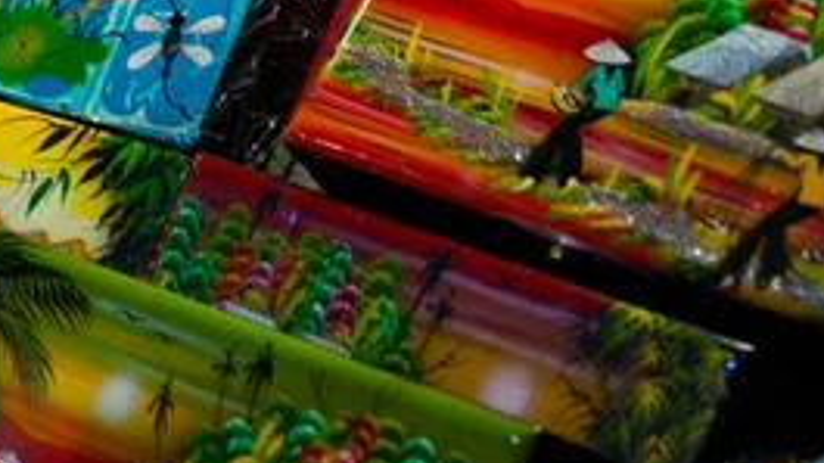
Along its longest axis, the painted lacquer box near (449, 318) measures 17.7 centimetres.
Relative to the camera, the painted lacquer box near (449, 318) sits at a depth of 107.5 centimetres.
